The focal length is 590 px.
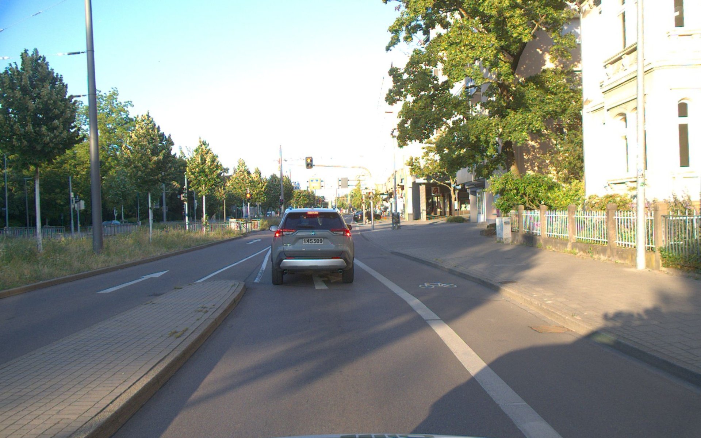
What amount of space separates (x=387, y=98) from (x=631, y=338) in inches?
908

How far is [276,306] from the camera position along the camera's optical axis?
10075 mm

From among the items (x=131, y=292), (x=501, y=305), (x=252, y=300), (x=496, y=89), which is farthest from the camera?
(x=496, y=89)

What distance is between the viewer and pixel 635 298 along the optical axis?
9.07 metres

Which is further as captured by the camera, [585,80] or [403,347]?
[585,80]

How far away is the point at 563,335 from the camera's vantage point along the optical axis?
7.54m

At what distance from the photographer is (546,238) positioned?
63.2 ft

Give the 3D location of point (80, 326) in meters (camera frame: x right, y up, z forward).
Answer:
(-3.95, -1.52, 8.45)

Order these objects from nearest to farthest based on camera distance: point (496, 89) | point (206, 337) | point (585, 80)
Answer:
point (206, 337), point (585, 80), point (496, 89)

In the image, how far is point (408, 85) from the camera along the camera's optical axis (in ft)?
86.3

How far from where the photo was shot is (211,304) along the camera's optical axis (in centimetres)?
953

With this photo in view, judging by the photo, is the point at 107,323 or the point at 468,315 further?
the point at 468,315

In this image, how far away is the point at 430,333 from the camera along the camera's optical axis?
767 cm

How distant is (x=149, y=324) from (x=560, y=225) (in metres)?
13.8

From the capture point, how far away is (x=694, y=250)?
10.9 metres

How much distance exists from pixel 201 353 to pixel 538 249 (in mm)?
14292

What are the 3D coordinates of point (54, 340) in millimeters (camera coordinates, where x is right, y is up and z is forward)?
(-3873, -1529, 7577)

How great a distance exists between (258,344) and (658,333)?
15.5 feet

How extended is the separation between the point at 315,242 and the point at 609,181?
1184cm

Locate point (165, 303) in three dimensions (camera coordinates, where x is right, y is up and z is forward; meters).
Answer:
(-3.14, -1.39, 9.69)

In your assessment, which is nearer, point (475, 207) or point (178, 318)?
point (178, 318)

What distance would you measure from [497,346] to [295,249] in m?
6.17

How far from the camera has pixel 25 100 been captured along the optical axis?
17.2m
